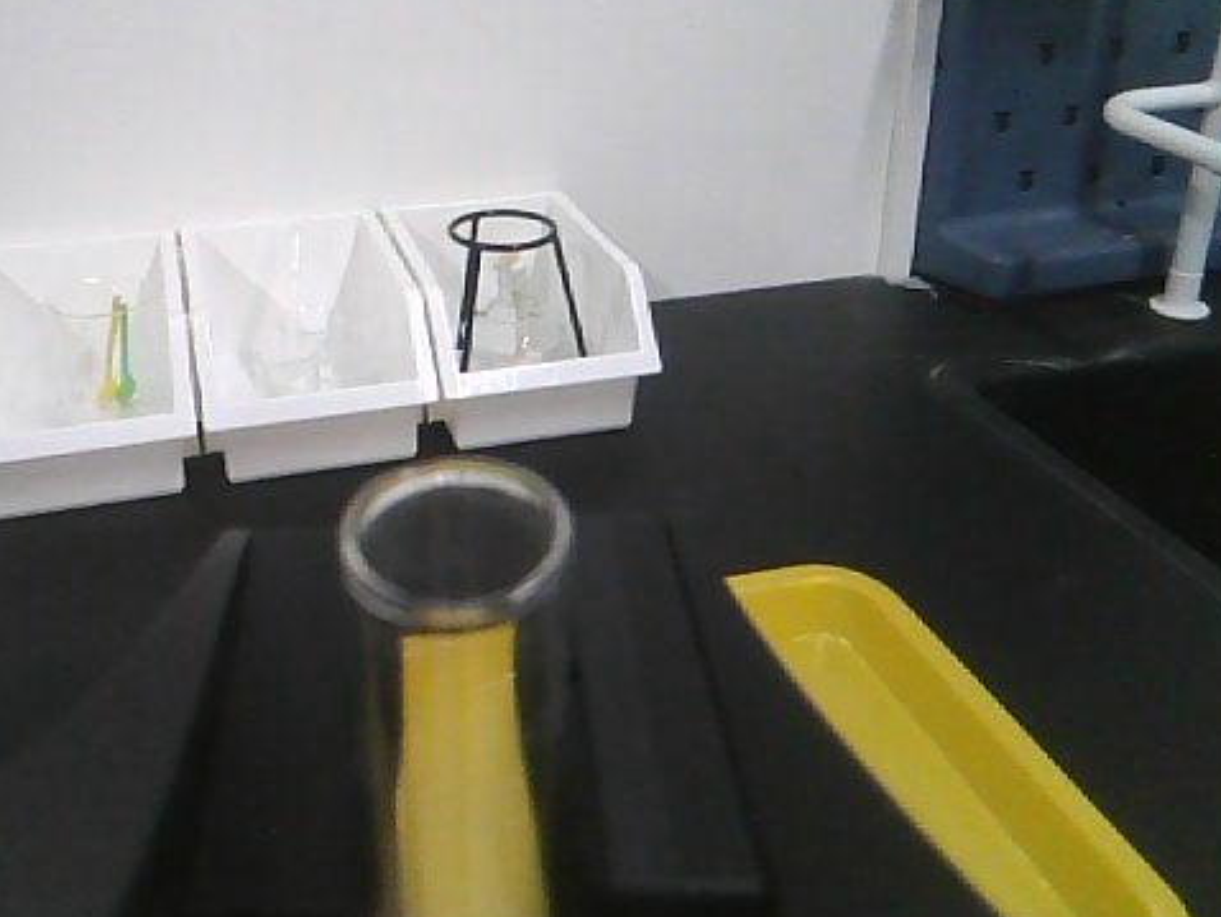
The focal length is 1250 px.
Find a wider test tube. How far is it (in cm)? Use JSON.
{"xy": [455, 547], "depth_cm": 10.0}
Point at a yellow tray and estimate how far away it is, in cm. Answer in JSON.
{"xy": [971, 777], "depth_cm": 57.8}
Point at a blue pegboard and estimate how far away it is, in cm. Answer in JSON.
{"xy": [1046, 200], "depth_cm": 113.2}
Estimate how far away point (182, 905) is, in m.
0.073
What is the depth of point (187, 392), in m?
0.797
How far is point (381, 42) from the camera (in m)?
0.965
